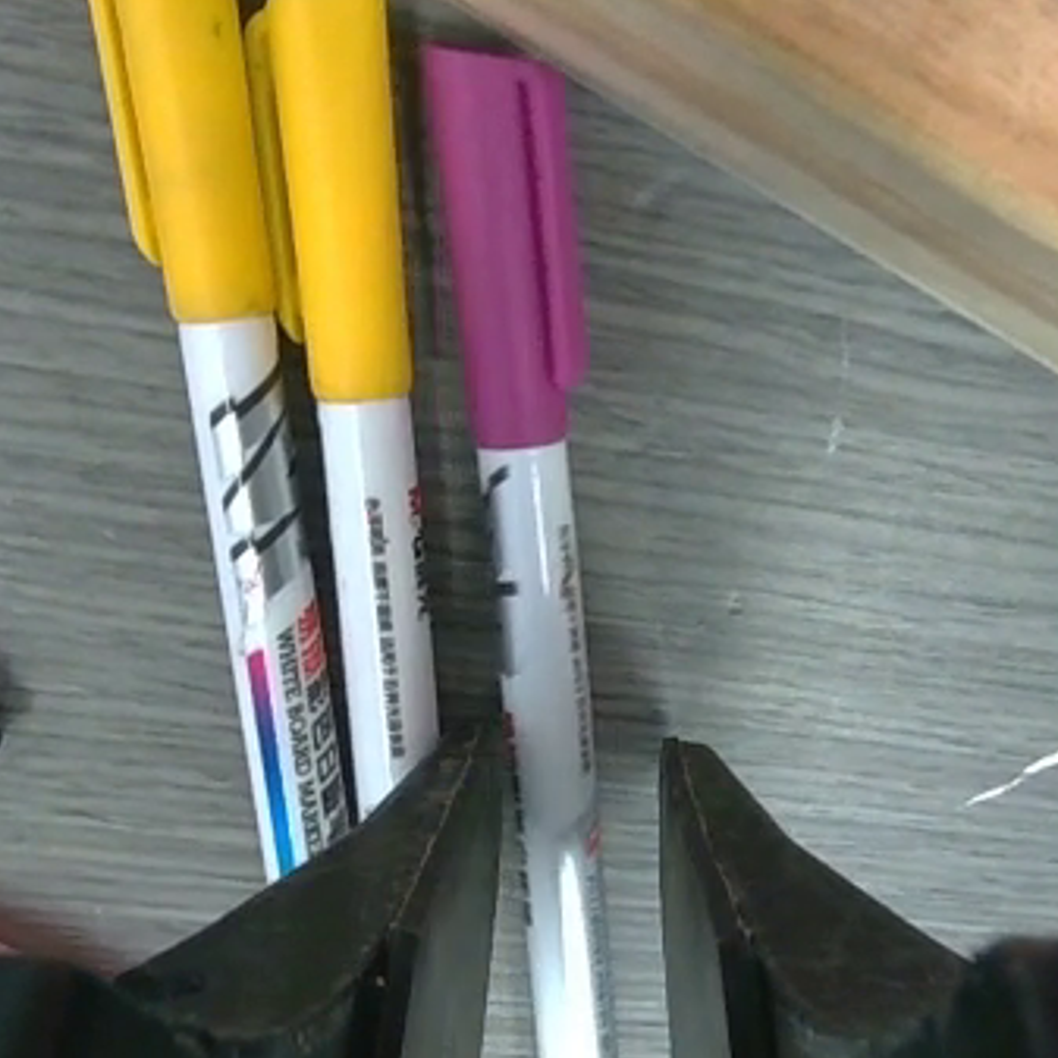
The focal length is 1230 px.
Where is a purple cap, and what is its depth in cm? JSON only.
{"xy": [497, 108], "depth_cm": 11.9}
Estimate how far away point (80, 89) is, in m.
0.125
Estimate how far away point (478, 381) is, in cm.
13.0
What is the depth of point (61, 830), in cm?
15.0
